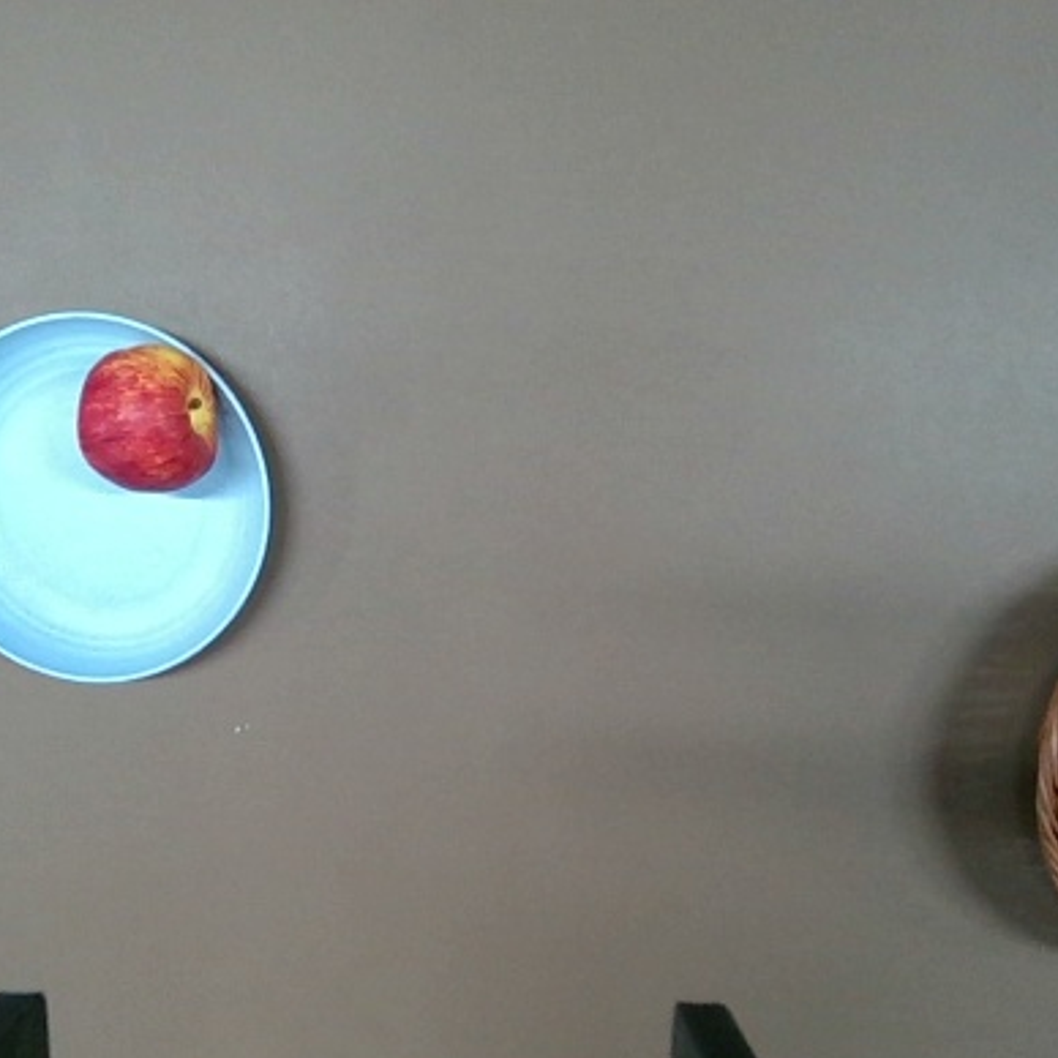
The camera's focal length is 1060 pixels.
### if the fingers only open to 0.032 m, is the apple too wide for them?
yep

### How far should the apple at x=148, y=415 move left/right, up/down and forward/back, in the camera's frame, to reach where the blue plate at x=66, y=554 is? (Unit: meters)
left by 0.069, down by 0.058, forward by 0.086

